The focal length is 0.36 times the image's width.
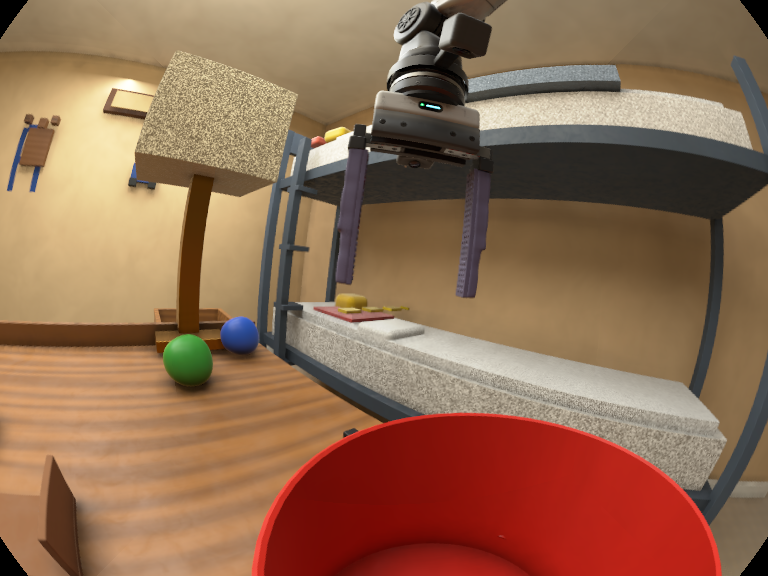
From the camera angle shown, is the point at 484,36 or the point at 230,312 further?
the point at 230,312

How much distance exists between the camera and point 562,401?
70.5 cm

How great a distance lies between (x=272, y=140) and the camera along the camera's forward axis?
23.99 inches

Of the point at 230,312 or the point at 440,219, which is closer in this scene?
the point at 440,219

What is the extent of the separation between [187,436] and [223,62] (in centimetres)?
262.7

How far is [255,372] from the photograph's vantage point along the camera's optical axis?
1.851ft

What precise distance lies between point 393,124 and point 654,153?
36.18 inches

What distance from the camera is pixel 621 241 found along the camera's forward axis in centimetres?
108.4

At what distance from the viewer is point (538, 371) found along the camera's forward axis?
2.970ft

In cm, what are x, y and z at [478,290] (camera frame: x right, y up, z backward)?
(59.1, -1.6, -165.8)

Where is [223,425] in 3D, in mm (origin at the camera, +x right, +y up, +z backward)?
(-250, -215, -343)

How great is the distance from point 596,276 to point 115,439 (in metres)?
1.830

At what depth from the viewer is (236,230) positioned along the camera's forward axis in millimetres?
2271

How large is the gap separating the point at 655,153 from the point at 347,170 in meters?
0.956

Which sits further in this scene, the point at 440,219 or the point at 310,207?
the point at 310,207

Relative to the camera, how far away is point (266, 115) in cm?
57.7

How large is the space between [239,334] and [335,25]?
1.948 m

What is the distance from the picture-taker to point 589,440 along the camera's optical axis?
13.8 cm

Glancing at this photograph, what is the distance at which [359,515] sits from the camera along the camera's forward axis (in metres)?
0.156

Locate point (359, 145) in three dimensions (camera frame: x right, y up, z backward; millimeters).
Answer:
(-18, 103, -180)

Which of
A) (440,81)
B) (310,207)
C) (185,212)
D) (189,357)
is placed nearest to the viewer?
(440,81)

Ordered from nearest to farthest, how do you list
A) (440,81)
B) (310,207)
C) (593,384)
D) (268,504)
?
(440,81) → (268,504) → (593,384) → (310,207)

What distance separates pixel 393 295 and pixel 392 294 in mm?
12
